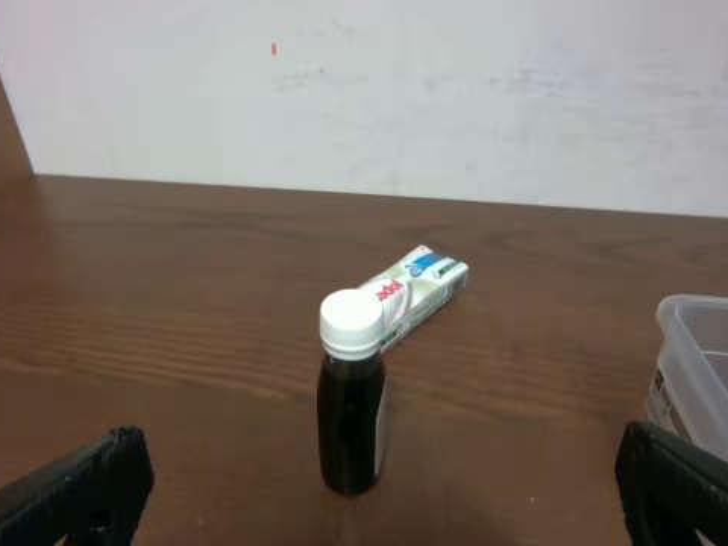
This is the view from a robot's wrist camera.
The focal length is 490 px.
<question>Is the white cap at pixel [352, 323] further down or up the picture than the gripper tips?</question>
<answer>up</answer>
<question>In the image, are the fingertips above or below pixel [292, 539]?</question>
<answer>above</answer>
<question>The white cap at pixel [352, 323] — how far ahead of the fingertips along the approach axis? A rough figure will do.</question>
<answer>about 12 cm</answer>
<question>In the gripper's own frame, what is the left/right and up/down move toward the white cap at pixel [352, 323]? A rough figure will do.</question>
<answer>1 cm left; 5 cm down</answer>
